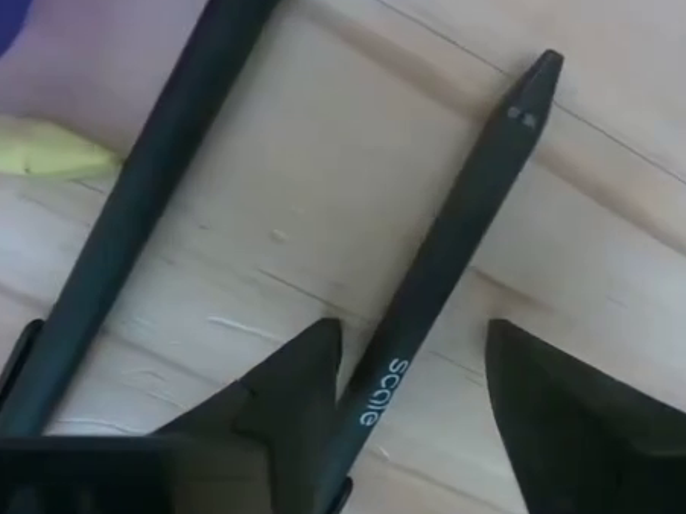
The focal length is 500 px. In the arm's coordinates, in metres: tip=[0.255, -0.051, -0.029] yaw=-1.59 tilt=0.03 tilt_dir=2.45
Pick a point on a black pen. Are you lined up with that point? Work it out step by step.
Black pen: pixel (461, 224)
Going straight down, the gripper lands at: (414, 335)
Error right in the picture ≈ 0.006 m
Error up in the picture ≈ 0.032 m
Picture right, in the arm's axes = (cos(yaw), sin(yaw)) = (cos(-1.59), sin(-1.59)) = (-0.019, -1.000)
Picture up, in the arm's axes = (-sin(yaw), cos(yaw)) = (1.000, -0.019)
Move = error right × picture right + error up × picture up = 0.006 × (-0.019, -1.000) + 0.032 × (1.000, -0.019) = (0.032, -0.007) m
Goal = tip + move = (0.255, -0.051) + (0.032, -0.007) = (0.287, -0.058) m
Length of the move = √(0.032² + (-0.007)²) = 0.033 m
Lined up (within 0.02 m)? 0.033 ≥ 0.02, so no
